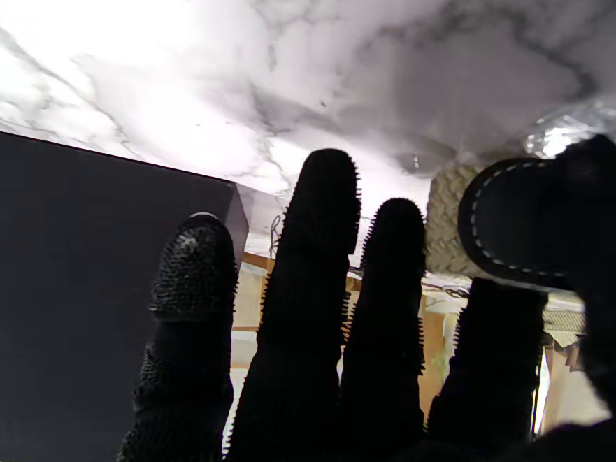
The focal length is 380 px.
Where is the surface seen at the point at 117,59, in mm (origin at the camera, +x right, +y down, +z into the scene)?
(-51, -46, 108)

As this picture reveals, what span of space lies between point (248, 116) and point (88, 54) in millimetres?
45

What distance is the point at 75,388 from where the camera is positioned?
18.2cm

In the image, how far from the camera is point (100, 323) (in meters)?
0.187

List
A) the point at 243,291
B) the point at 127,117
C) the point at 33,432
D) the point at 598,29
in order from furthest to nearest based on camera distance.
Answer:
the point at 243,291, the point at 33,432, the point at 127,117, the point at 598,29

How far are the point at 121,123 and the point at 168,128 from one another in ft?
0.066

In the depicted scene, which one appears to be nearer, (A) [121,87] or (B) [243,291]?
(A) [121,87]

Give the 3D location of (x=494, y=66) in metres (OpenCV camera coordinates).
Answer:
(0.039, -0.035, 0.077)

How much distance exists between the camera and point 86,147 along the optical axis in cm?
19.3

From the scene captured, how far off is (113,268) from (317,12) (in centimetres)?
16.1

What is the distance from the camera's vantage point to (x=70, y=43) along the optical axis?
0.347 ft

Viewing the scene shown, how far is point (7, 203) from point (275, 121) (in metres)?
0.148

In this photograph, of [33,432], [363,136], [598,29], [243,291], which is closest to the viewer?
[598,29]

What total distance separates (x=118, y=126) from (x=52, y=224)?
68 mm

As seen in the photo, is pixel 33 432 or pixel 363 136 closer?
pixel 363 136

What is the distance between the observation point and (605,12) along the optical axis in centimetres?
5.7

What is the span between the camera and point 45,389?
182mm

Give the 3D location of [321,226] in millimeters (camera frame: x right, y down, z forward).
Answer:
(4, -1, 99)

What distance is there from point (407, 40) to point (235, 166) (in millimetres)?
117

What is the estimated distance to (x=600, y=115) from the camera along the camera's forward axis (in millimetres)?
83

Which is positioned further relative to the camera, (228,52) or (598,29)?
(228,52)

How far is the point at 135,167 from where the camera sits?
0.199 metres

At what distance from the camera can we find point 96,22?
0.094m
